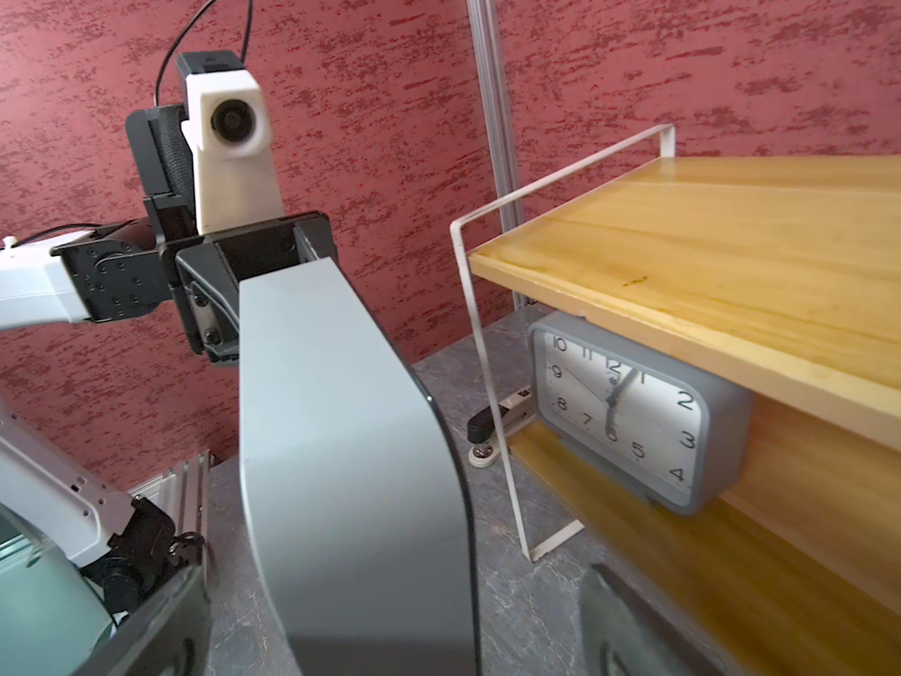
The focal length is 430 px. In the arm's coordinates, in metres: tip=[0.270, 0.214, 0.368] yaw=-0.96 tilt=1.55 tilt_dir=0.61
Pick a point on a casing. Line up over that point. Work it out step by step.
Casing: at (353, 471)
Going straight down, the gripper lands at: (391, 593)
Gap right in the picture ≈ 0.002 m
Gap up in the picture ≈ 0.001 m
Picture right, in the arm's axes = (cos(yaw), sin(yaw)) = (cos(-0.96), sin(-0.96)) = (0.574, -0.819)
Picture up, in the arm's axes = (-sin(yaw), cos(yaw)) = (0.819, 0.574)
Move = gap right × picture right + gap up × picture up = 0.002 × (0.574, -0.819) + 0.001 × (0.819, 0.574) = (0.002, -0.001) m
Target = tip + move = (0.270, 0.214) + (0.002, -0.001) = (0.272, 0.213) m
Distance to move = √(0.002² + (-0.001)²) = 0.002 m
Lined up already (within 0.02 m)? 0.002 < 0.02, so yes
